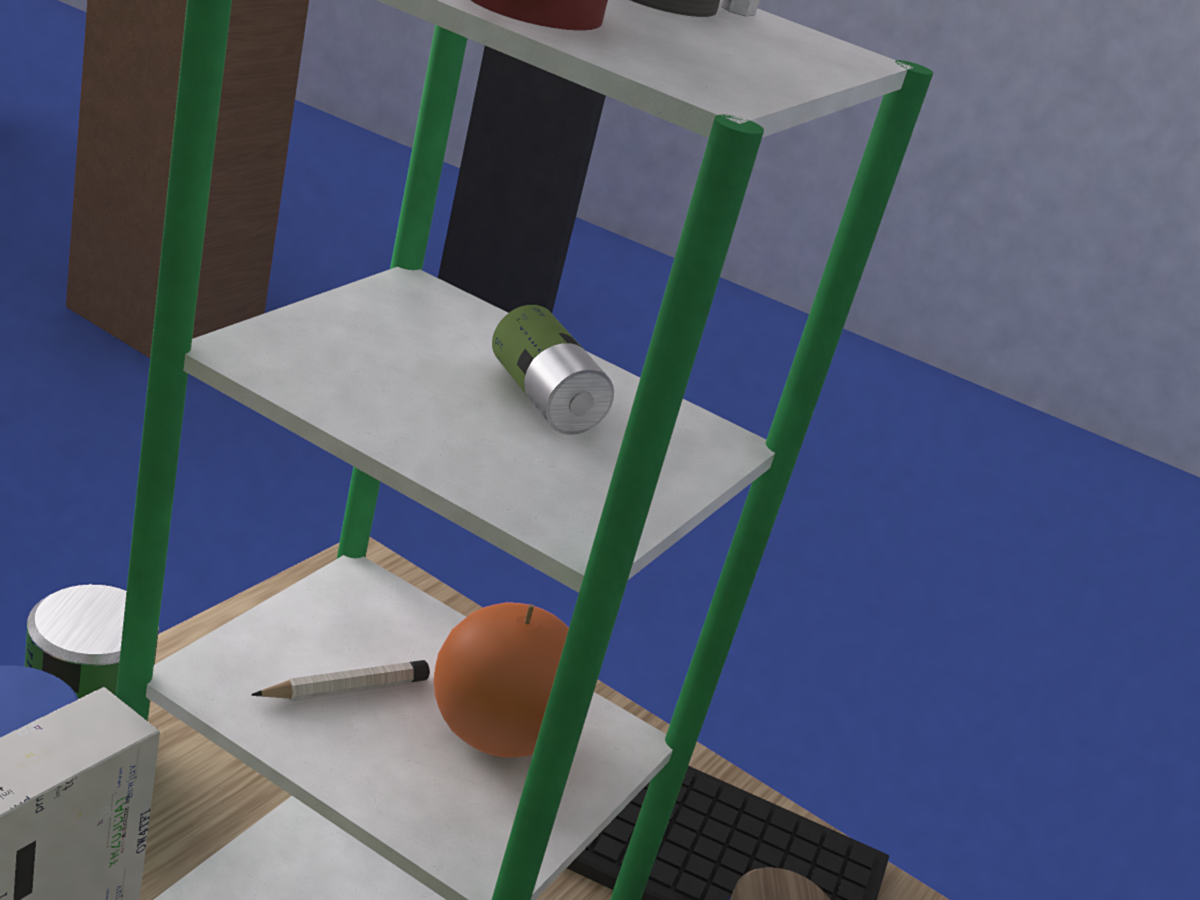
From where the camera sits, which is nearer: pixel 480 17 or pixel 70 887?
pixel 480 17

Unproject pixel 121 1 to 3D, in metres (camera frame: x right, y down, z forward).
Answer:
(-0.857, -0.804, 2.660)

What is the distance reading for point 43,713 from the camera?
758 millimetres

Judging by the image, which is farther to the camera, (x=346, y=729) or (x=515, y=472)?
(x=346, y=729)

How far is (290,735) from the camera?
0.715 metres

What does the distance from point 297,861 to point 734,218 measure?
1.855 feet

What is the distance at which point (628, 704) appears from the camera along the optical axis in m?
1.105

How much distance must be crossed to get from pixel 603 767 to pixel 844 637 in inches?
77.33

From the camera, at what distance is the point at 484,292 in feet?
10.657

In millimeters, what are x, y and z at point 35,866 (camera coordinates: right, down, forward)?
(-253, 186, 664)

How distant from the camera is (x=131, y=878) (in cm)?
73.3

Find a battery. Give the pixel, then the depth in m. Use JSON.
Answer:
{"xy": [552, 369], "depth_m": 0.642}

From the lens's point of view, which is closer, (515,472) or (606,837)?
(515,472)

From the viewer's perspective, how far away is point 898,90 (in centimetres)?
60.3

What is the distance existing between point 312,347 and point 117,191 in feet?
7.654

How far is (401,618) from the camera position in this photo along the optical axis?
814mm

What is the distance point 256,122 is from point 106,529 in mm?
848

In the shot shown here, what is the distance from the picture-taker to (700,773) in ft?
3.398
